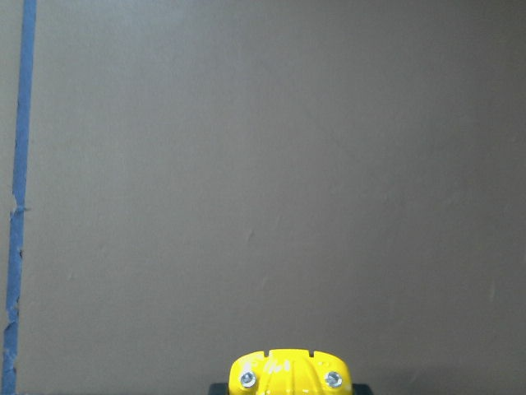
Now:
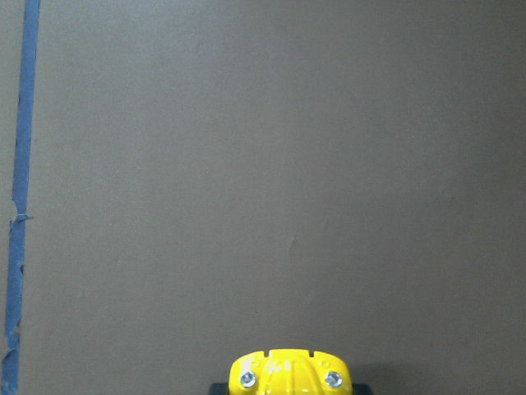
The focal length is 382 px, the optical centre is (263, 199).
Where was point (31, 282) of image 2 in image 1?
[29, 264]
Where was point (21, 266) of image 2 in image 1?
[20, 251]
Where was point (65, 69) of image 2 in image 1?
[57, 78]
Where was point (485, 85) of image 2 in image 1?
[423, 100]
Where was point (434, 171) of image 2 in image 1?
[374, 175]
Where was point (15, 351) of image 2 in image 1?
[15, 323]
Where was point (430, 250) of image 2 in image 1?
[367, 243]
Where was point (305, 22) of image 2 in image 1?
[268, 40]
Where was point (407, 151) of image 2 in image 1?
[352, 157]
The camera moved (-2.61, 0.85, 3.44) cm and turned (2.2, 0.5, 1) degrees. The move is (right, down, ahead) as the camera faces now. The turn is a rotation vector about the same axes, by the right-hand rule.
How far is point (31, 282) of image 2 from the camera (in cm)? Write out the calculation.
Match in image 1: (29, 264)
Lens distortion: small
Corrected for the turn = (29, 264) rotated by (-2.2, -0.5, -1) degrees = (24, 284)
Shift in x = 24 - 31 = -7 px, too small to triangulate
Depth by eye ≈ 22.2 cm
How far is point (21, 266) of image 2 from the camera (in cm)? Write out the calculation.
Match in image 1: (20, 251)
Lens distortion: small
Corrected for the turn = (20, 251) rotated by (-2.2, -0.5, -1) degrees = (15, 271)
Shift in x = 15 - 21 = -6 px, too small to triangulate
Depth by eye ≈ 22.4 cm
